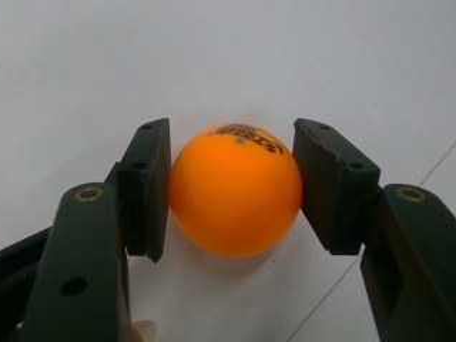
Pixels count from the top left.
the orange ping-pong ball span across:
3.8 cm.
depth of the orange ping-pong ball:
7.9 cm.
